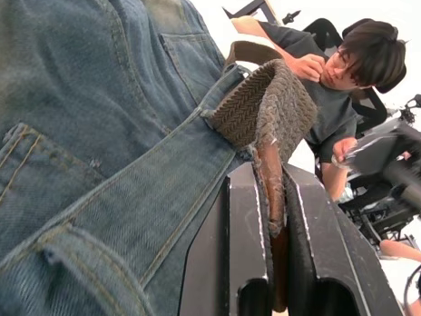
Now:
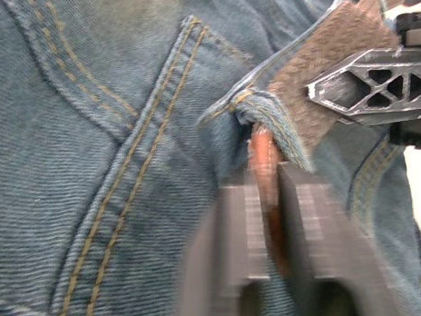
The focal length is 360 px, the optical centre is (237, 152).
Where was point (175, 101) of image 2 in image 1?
out of view
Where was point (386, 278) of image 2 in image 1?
on the gripper
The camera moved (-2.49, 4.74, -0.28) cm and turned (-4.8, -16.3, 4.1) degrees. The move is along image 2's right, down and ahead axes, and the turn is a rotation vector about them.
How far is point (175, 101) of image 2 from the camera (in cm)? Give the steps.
Same point in image 1: out of view, so can't triangulate
Depth ≈ 13.5 cm
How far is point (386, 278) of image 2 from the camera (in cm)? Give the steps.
Same point in image 1: it moves with the camera, so can't triangulate
Depth ≈ 6.3 cm
